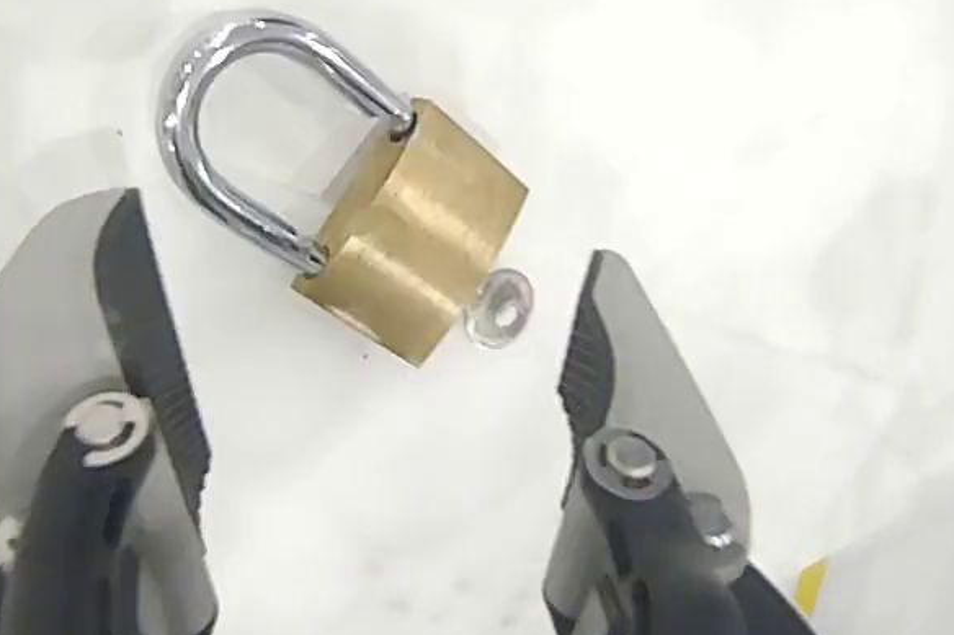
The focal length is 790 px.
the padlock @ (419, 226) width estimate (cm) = 4.0
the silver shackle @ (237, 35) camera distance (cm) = 13.4
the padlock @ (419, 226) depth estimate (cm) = 14.9
